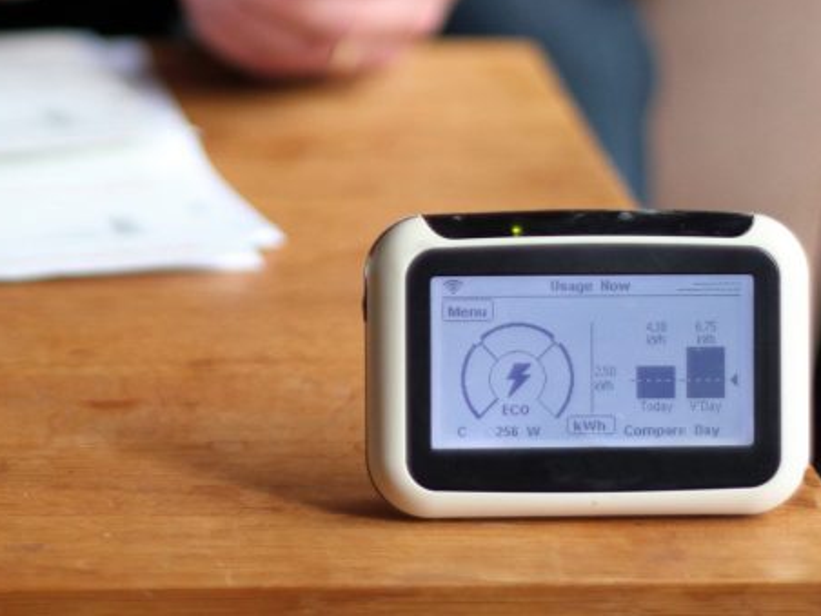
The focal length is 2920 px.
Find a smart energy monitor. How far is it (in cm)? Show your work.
Pixel: (587, 364)
Edges: (369, 364), (809, 364)
Apparent size = 809 - 369 = 440 px
Actual size ≈ 12.1 cm
Distance from the camera = focal length × actual size / apparent size = 2920 × 12.1 / 440 = 80.3 cm
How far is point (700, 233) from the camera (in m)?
0.807
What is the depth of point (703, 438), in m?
0.807
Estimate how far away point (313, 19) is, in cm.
118.2
